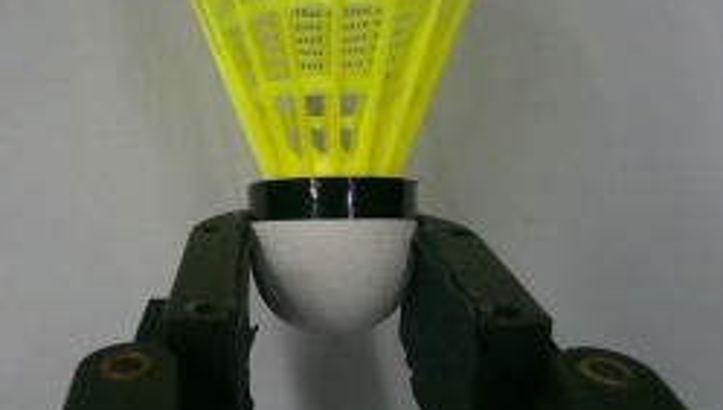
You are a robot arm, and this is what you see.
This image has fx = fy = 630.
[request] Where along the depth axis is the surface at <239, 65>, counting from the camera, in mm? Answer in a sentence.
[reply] The distance from the camera to the surface at <239, 65> is 88 mm.
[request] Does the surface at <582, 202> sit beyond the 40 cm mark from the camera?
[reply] nope
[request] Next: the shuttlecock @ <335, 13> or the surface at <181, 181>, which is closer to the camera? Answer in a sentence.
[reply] Out of the shuttlecock @ <335, 13> and the surface at <181, 181>, closest to the camera is the shuttlecock @ <335, 13>.
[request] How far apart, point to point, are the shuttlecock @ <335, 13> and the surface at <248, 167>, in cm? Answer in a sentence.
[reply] Measured in 3D, the distance from the shuttlecock @ <335, 13> to the surface at <248, 167> is 6.2 cm.
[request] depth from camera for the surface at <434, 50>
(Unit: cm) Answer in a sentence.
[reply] The range from the camera to the surface at <434, 50> is 9.1 cm.
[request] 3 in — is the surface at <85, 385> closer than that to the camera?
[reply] yep
